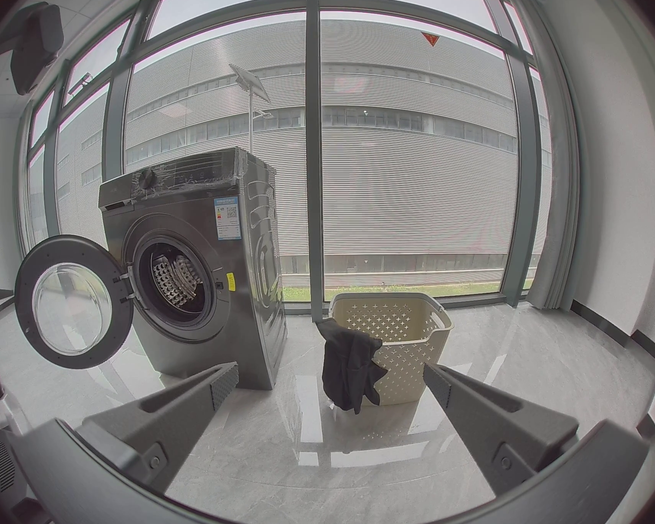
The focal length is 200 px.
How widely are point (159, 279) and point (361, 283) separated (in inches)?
42.01

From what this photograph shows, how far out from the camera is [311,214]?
99.3 centimetres

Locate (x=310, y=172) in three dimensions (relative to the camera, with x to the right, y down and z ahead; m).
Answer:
(-0.082, -0.441, 0.931)

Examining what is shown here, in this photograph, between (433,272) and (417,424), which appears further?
(433,272)

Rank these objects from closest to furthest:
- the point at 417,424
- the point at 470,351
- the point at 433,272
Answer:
the point at 417,424, the point at 470,351, the point at 433,272

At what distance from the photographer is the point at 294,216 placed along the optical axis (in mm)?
1109

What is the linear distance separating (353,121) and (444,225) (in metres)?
0.816

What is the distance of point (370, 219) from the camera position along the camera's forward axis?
110.9cm

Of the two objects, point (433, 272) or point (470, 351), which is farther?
point (433, 272)

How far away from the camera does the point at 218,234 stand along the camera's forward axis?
492 mm

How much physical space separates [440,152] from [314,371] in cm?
134.8

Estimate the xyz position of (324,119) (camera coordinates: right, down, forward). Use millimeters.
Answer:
(-17, -753, 921)

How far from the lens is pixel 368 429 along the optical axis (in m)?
0.536

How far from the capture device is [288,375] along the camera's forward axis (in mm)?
780

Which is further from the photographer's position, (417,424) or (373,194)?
(373,194)

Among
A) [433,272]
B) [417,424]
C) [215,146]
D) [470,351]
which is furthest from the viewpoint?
[433,272]

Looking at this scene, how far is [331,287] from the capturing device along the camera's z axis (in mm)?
1247

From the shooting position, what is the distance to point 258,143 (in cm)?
99.3

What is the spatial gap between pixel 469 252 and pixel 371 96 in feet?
3.777

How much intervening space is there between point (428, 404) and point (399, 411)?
0.120m

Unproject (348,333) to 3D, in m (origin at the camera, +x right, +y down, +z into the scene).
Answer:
(0.057, 0.190, 0.507)

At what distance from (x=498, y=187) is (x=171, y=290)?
1938mm

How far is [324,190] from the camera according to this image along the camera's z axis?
3.443 feet
